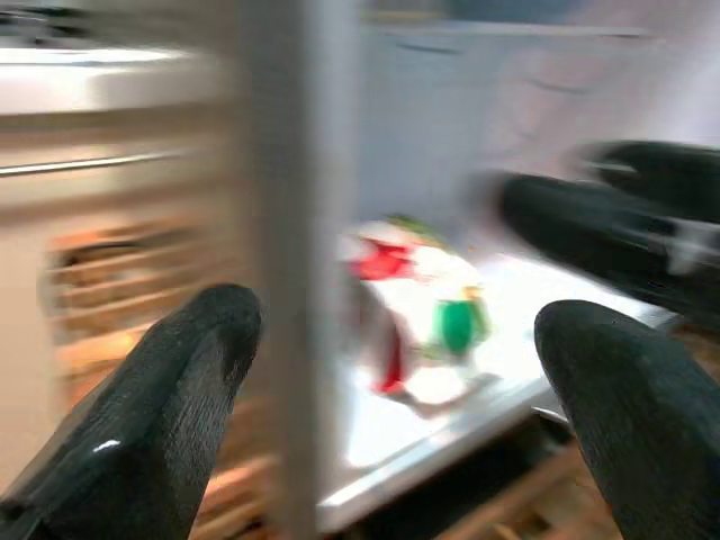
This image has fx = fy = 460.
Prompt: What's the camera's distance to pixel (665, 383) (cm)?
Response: Roughly 6cm.

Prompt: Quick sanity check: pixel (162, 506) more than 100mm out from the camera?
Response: No

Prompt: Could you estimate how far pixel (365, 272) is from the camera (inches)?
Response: Roughly 10in.

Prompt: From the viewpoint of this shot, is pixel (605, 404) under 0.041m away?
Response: No

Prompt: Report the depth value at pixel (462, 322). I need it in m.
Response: Its depth is about 0.24m.

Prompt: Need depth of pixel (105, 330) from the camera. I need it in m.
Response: It's 0.35m away.

